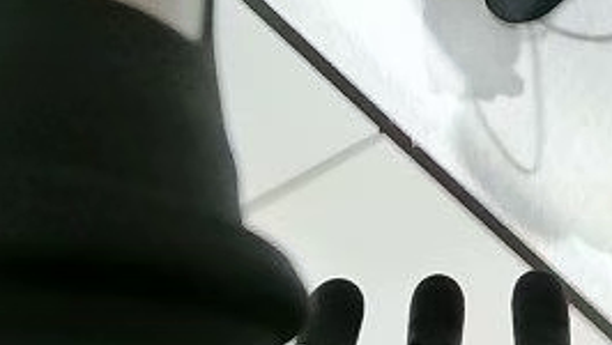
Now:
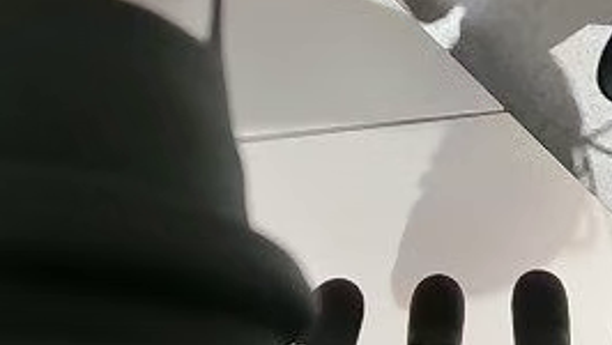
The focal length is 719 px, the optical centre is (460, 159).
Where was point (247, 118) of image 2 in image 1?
hidden
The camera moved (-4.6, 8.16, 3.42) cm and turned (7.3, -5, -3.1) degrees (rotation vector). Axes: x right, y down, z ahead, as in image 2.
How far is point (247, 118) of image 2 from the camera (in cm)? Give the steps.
In image 1: hidden, so can't triangulate
Depth by eye ~ 27.1 cm
